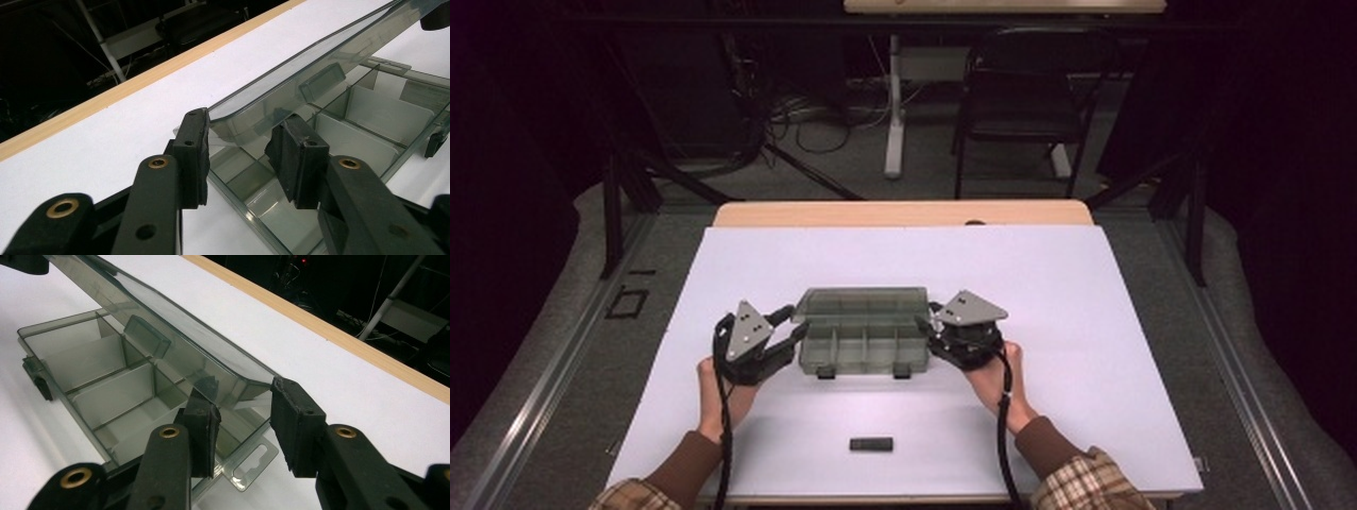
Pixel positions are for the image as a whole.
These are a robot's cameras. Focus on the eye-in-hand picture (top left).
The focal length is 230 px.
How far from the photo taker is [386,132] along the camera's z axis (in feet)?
0.665

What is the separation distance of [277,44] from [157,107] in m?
0.221

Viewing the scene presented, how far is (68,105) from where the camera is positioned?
158.3 centimetres

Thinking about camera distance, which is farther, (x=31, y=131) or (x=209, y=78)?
(x=31, y=131)

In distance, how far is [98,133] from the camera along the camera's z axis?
11.80 inches

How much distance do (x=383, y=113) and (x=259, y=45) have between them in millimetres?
247

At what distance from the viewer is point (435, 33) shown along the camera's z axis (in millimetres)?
313

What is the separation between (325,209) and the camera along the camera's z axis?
7.3 centimetres

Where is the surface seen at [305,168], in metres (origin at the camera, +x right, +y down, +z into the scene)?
(0.027, 0.014, 0.077)

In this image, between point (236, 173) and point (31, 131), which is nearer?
point (236, 173)

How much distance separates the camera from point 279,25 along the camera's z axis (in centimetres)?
43.4

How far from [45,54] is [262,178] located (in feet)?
5.109

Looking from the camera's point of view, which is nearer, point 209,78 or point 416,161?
point 416,161

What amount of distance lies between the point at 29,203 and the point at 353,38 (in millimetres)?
315

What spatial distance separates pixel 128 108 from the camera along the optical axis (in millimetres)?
329

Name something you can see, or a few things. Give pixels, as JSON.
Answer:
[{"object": "raised lid", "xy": [319, 59]}]

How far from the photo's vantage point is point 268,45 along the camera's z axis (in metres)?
0.385

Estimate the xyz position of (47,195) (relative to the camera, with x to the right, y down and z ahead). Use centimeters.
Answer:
(-18.7, 7.1, 24.0)
